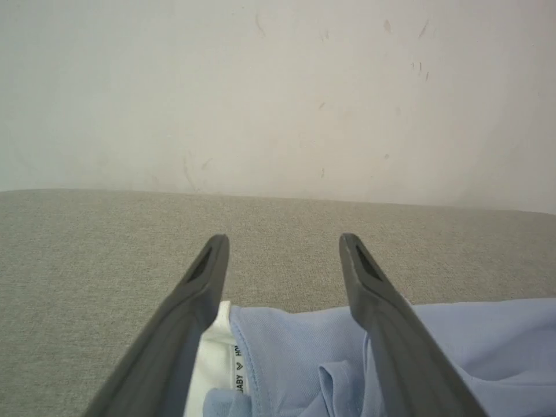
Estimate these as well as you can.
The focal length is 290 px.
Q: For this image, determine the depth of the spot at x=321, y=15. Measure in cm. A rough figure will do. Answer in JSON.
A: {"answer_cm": 41}
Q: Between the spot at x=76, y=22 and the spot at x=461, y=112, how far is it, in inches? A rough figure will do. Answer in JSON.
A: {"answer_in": 26}
